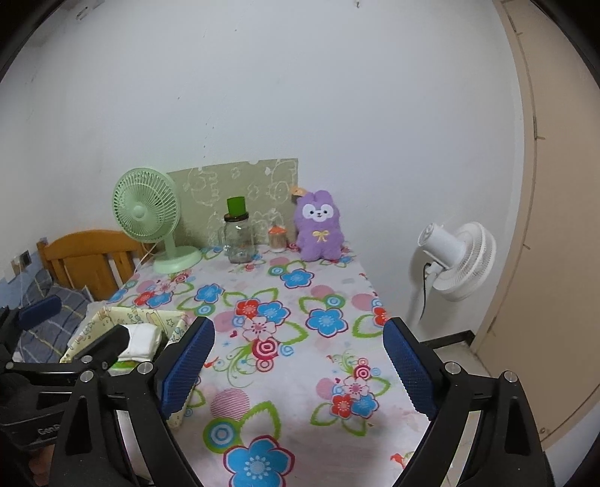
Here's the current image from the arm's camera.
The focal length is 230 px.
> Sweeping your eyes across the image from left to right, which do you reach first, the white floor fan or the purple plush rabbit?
the purple plush rabbit
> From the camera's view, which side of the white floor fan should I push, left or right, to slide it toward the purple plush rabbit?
right
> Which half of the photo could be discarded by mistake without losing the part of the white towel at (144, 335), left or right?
right
